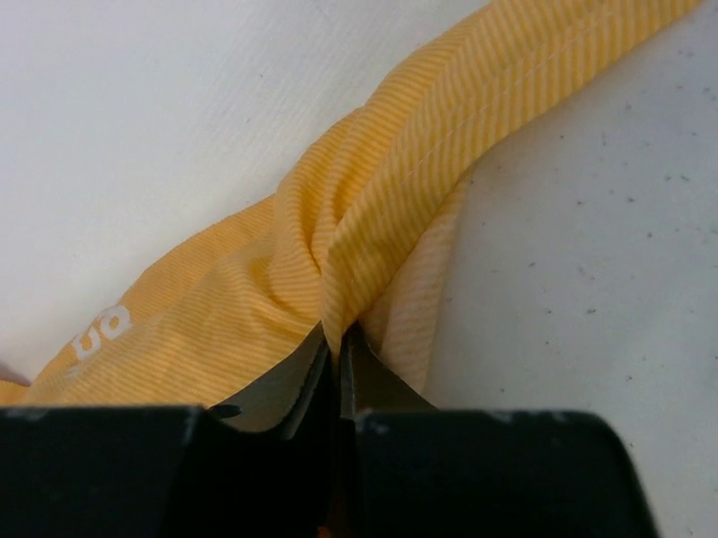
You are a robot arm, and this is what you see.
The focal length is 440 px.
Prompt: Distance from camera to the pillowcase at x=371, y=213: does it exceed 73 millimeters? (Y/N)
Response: Y

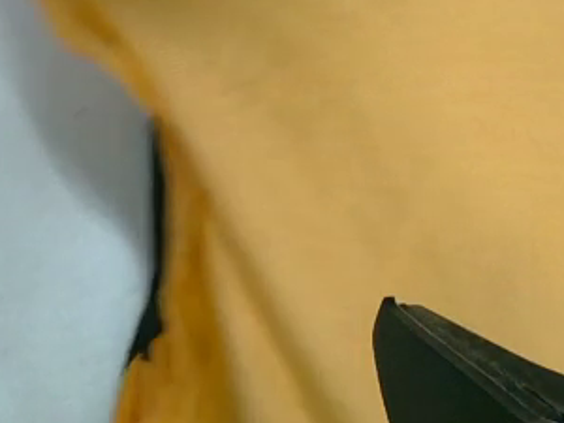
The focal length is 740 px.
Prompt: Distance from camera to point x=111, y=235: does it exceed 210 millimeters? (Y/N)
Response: Y

